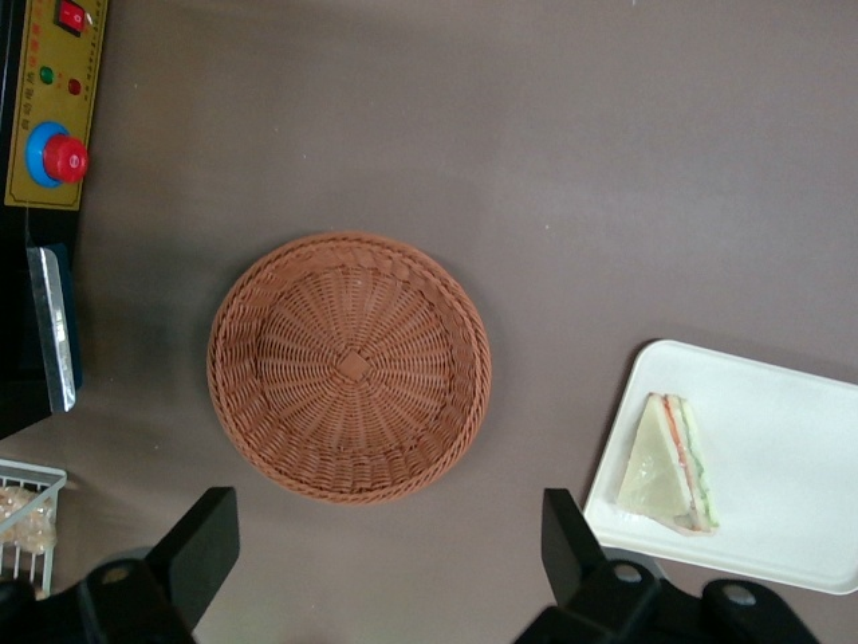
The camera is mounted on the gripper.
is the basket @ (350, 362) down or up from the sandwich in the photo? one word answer Up
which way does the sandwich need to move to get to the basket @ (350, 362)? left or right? Left
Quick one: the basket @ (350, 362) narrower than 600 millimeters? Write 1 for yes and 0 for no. 1
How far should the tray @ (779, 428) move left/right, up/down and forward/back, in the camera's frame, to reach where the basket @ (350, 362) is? 500 millimeters to the left / 81 millimeters up / 38 millimeters back
